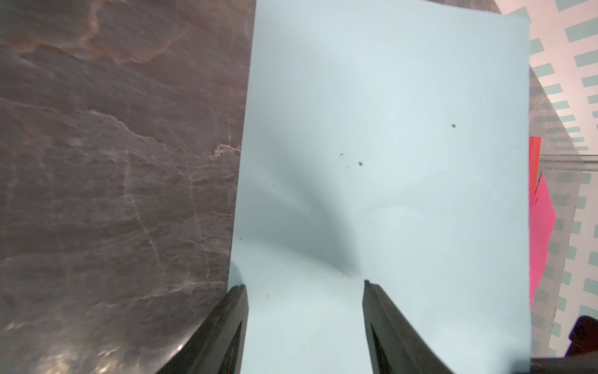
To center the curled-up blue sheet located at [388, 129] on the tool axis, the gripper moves 0.044 m to the right and 0.062 m up.
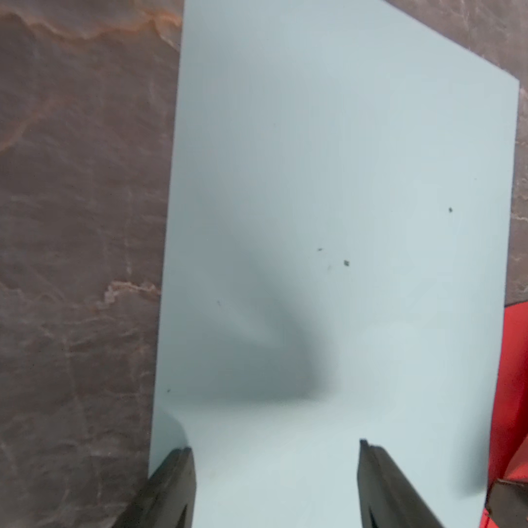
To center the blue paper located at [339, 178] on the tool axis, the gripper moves 0.024 m to the right and 0.068 m up.
